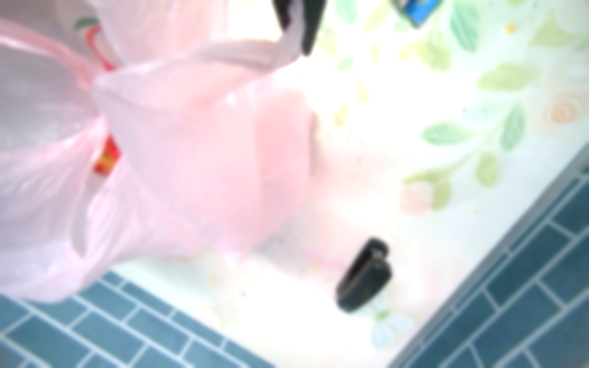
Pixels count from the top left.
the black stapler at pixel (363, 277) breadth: 53 millimetres
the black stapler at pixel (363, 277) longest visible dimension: 106 millimetres
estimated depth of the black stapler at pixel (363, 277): 265 millimetres
